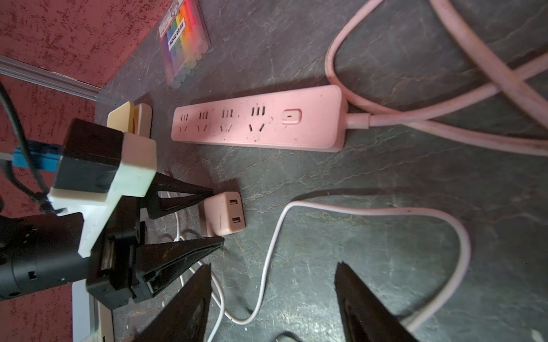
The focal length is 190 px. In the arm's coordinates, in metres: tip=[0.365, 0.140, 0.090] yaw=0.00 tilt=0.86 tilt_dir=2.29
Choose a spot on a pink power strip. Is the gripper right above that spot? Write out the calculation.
Pink power strip: at (257, 118)
Where the gripper would land: (329, 246)
Gap right in the image ≈ -0.053 m
Gap up in the image ≈ 0.104 m
Image right, in the arm's axes = (cos(yaw), sin(yaw)) = (cos(0.00), sin(0.00)) = (1.000, 0.000)
Image up, in the arm's axes = (-sin(yaw), cos(yaw)) = (0.000, 1.000)
Move = gap right × image right + gap up × image up = -0.053 × (1.000, 0.000) + 0.104 × (0.000, 1.000) = (-0.053, 0.104) m
Target = tip + move = (0.365, 0.140) + (-0.053, 0.104) = (0.312, 0.244) m
Length of the move = √((-0.053)² + 0.104²) = 0.117 m
Lined up (within 0.02 m)? 0.117 ≥ 0.02, so no
